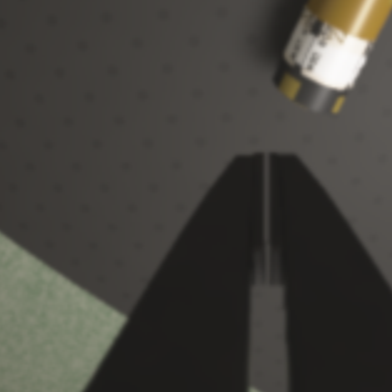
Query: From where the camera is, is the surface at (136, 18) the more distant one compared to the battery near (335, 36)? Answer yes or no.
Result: Yes.
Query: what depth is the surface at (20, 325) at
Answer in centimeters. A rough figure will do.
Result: The camera is 144 centimeters from the surface at (20, 325).
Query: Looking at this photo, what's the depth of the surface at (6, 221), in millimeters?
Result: Looks like 326 millimeters.
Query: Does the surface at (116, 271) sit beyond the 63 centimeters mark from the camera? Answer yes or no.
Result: No.
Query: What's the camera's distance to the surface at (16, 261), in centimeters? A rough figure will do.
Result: It's roughly 131 centimeters from the lens.
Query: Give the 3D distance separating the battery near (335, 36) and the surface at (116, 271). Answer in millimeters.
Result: ~194 millimeters
